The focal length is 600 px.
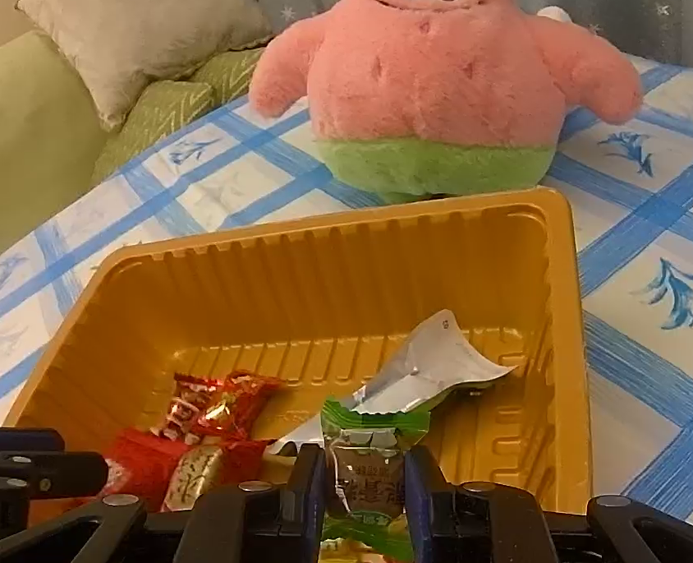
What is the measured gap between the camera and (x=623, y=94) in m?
0.335

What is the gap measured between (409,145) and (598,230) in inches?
4.96

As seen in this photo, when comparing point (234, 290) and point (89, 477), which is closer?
point (89, 477)

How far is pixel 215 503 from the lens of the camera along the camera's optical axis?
3.52 inches

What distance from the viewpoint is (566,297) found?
0.741 feet

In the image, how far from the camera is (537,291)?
27.5 cm

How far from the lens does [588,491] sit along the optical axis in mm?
166

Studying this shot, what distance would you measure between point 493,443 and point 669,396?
0.282 ft

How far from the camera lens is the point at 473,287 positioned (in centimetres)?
30.3

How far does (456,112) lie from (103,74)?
3.390ft

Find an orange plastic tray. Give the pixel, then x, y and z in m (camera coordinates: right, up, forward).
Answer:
(317, 271), at (-0.015, 0.005, 0.325)

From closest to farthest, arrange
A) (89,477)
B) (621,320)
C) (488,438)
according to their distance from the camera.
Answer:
1. (89,477)
2. (488,438)
3. (621,320)

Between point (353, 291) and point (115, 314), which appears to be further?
point (115, 314)

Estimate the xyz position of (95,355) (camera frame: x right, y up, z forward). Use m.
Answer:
(-0.144, -0.041, 0.331)

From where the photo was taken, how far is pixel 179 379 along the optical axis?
1.101ft

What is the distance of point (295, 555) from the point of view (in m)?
0.090

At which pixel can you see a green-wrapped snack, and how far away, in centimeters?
[370, 468], 13.9 centimeters

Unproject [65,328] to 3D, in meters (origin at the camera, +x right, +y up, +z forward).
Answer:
(-0.160, -0.025, 0.324)

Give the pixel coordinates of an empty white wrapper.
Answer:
(432, 362)

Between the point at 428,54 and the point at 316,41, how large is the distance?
8.5 centimetres
